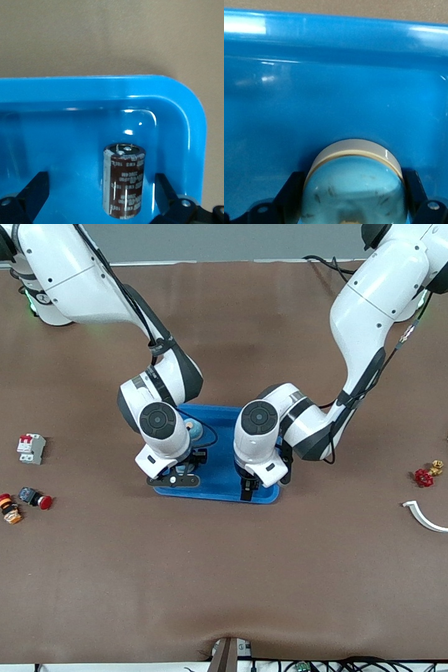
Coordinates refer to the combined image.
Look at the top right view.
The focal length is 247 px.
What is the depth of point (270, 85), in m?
0.142
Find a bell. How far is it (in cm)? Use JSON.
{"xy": [354, 193], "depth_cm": 12.0}
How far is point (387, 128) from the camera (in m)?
0.146
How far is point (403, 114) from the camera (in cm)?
14.4
